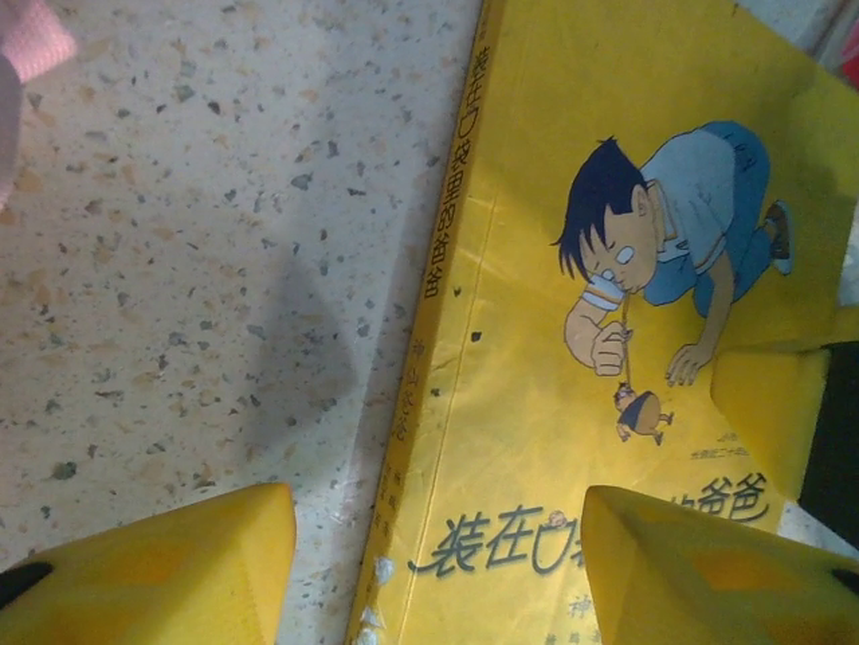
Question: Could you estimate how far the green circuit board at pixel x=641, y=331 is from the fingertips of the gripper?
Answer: I can't spot any green circuit board.

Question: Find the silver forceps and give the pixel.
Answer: I can't tell, because I don't see any silver forceps.

